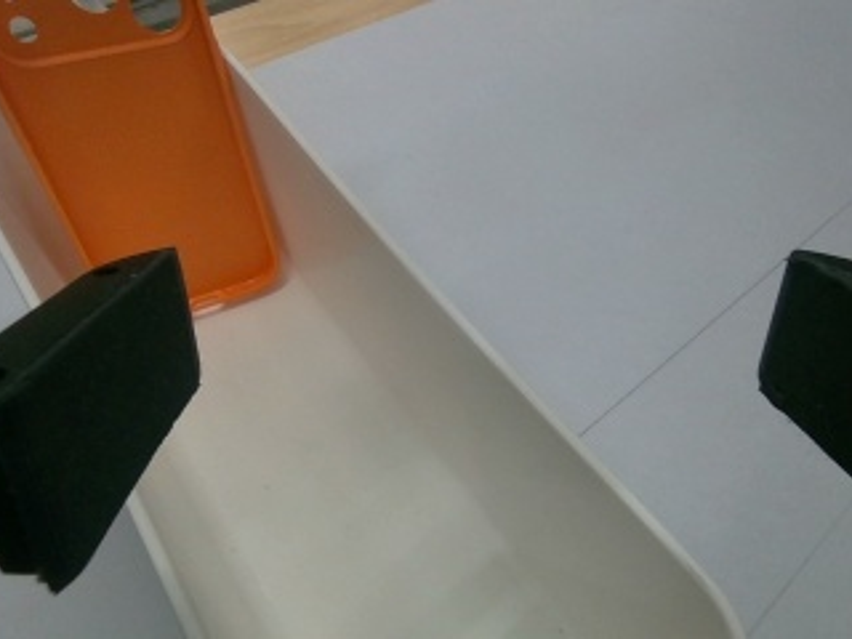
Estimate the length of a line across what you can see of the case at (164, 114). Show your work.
Physical size ≈ 8.0 cm
Edges: (43, 179), (233, 78)
Size in the image = √((233 − 43)² + (179 − 78)²) = 215 px
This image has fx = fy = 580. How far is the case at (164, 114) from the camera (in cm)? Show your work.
Depth = focal length × physical size / size in the image = 580 × 8.0 / 215 = 21.6 cm
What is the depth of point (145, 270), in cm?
7.7
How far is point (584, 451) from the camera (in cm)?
14.4
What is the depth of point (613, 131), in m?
0.359
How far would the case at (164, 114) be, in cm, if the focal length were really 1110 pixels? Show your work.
Depth = focal length × physical size / size in the image = 1110 × 8.0 / 215 = 41.3 cm
